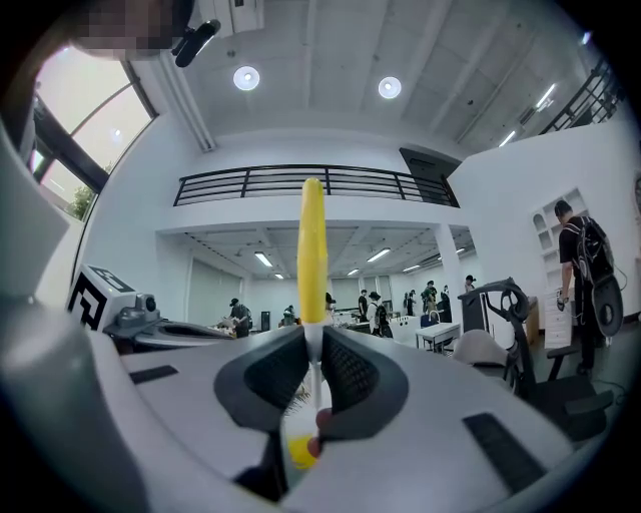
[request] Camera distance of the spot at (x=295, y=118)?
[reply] 2.76 metres
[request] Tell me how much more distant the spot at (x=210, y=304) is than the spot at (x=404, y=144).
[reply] 0.59 metres
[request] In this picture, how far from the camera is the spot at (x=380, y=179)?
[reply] 2.80 metres
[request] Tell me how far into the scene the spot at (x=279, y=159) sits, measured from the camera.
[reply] 2.90 metres
